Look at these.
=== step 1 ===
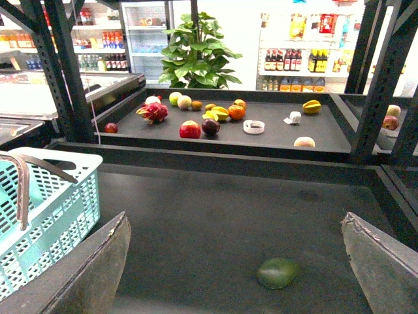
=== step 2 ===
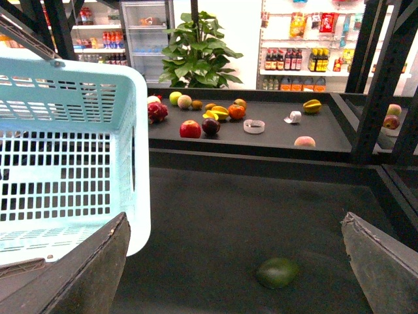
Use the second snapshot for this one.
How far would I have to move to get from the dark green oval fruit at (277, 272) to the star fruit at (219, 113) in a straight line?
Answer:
0.913m
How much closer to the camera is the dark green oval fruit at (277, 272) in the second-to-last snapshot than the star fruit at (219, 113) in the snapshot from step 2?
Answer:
0.780m
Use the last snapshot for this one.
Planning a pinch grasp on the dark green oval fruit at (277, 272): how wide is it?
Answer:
0.075m
